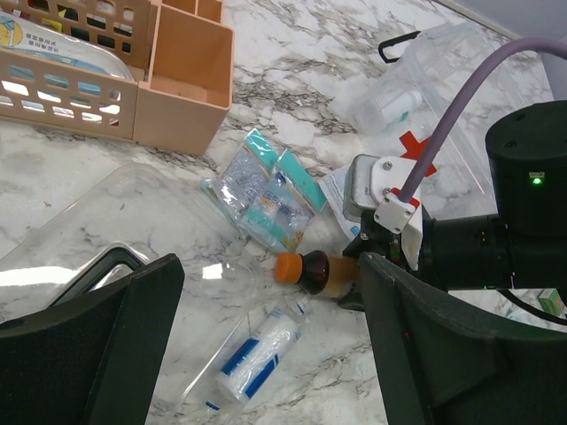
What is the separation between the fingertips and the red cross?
About 31.3 cm.
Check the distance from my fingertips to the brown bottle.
About 17.8 cm.
